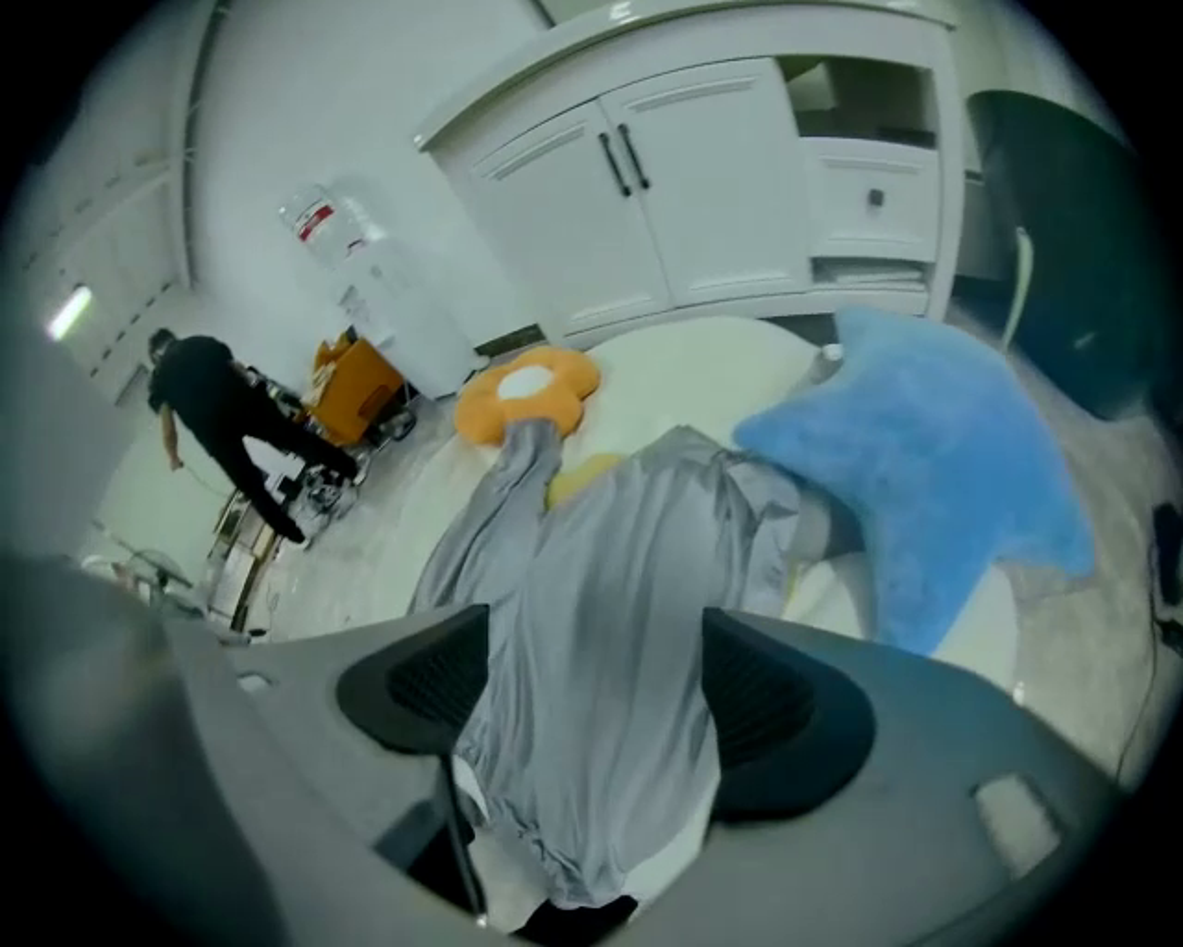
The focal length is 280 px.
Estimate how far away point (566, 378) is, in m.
0.504
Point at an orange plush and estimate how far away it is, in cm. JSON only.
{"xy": [544, 383], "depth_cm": 51.7}
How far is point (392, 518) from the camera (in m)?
0.992
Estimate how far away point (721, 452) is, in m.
0.309
